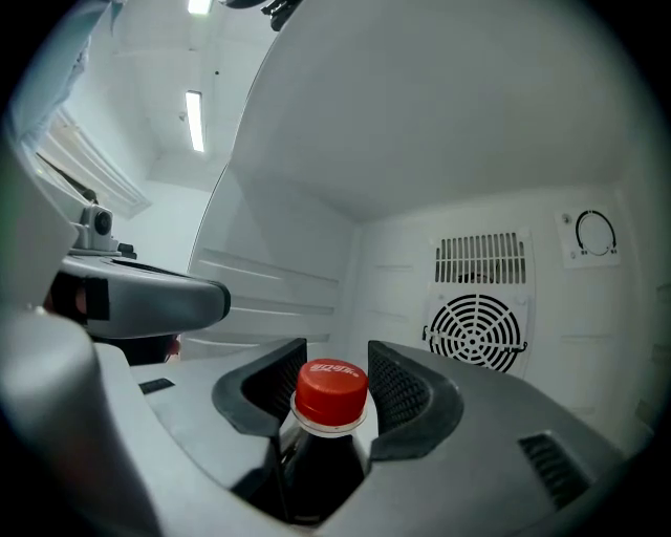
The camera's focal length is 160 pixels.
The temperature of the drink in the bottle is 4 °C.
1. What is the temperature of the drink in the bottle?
4 °C
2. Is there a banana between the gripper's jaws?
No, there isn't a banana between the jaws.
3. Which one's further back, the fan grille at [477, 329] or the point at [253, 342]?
The point at [253, 342] is farther.
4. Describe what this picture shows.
A grey gripper with black pads holds a dark drink bottle with a red cap inside a white compartment that looks like a fridge, with vents on its back wall.
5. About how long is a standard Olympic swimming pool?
A standard Olympic swimming pool is 50 metres long.
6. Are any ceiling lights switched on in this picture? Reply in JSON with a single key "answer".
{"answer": "yes"}
